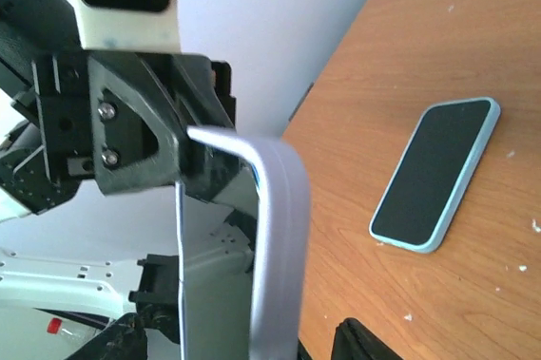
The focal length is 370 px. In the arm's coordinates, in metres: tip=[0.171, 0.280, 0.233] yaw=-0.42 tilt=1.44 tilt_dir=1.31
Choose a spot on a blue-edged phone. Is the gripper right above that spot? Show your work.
Blue-edged phone: pixel (449, 140)
Spot straight below the gripper: below the picture
Offset right in the picture ≈ 0.049 m
Offset up in the picture ≈ 0.246 m
Picture right, in the arm's axes = (cos(yaw), sin(yaw)) = (cos(-0.42), sin(-0.42)) = (0.913, -0.408)
Picture up, in the arm's axes = (-sin(yaw), cos(yaw)) = (0.408, 0.913)
Move = offset right * picture right + offset up * picture up = 0.049 * (0.913, -0.408) + 0.246 * (0.408, 0.913) = (0.145, 0.205) m
Goal = tip + move = (0.171, 0.280) + (0.145, 0.205) = (0.316, 0.485) m
Distance to move = sqrt(0.145^2 + 0.205^2) = 0.251 m
Lined up (within 0.02 m)? 0.251 >= 0.02, so no
